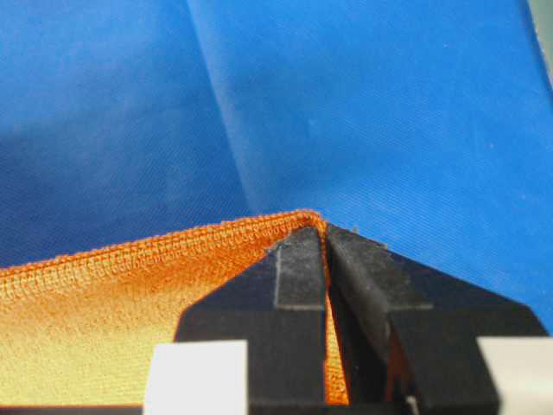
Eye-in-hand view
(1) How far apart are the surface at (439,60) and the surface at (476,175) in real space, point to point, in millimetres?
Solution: approx 59 millimetres
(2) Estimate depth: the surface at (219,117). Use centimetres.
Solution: Around 25.4 centimetres.
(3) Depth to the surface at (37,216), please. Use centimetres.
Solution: Around 23.4 centimetres.
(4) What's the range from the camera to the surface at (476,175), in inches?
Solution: 10.6 inches, roughly.
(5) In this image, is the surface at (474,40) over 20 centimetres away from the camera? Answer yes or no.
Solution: Yes.
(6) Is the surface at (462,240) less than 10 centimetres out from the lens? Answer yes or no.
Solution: No.
